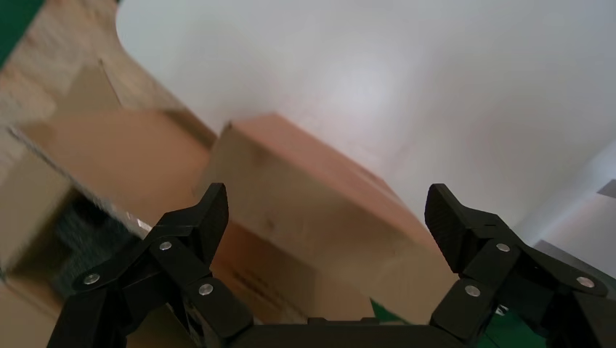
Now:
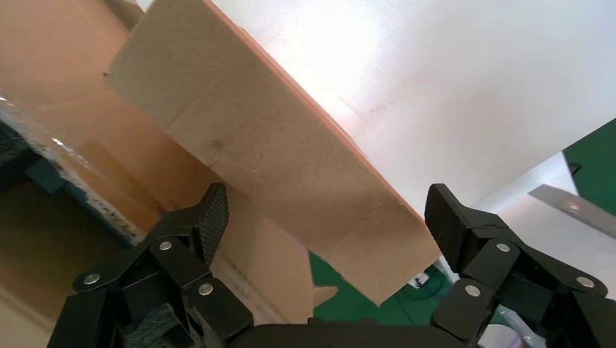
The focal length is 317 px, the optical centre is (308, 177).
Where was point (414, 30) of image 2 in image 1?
[418, 79]
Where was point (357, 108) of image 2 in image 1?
[382, 153]
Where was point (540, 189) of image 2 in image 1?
[609, 185]
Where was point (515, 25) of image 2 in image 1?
[512, 51]
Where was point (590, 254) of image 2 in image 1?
out of view
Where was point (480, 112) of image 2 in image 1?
[501, 132]
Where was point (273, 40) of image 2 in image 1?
[300, 115]
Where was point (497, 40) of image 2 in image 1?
[499, 67]
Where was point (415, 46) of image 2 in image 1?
[422, 91]
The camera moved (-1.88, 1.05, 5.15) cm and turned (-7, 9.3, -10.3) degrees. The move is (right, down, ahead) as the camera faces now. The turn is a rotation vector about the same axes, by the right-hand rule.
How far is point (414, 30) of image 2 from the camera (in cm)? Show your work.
Same point in image 1: (418, 79)
Lens distortion: small
Corrected for the turn = (418, 79) rotated by (7, -9.3, 10.3) degrees = (385, 58)
Parallax in x = 385 - 414 = -29 px
Pixels from centre = 385 - 308 = 77 px
Depth = (focal length * move right - pixels from centre * move ahead) / parallax = (317 * (-1.88) - 77 * 5.15) / (-29) = (-595.96 - 396.55) / (-29) = -992.51 / (-29) = 34.2 cm
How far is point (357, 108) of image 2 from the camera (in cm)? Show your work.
Same point in image 1: (382, 153)
Lens distortion: small
Corrected for the turn = (382, 153) rotated by (7, -9.3, 10.3) degrees = (337, 124)
Parallax in x = 337 - 357 = -20 px
Pixels from centre = 337 - 308 = 29 px
Depth = (focal length * move right - pixels from centre * move ahead) / parallax = (317 * (-1.88) - 29 * 5.15) / (-20) = (-595.96 - 149.35) / (-20) = -745.31 / (-20) = 37.3 cm
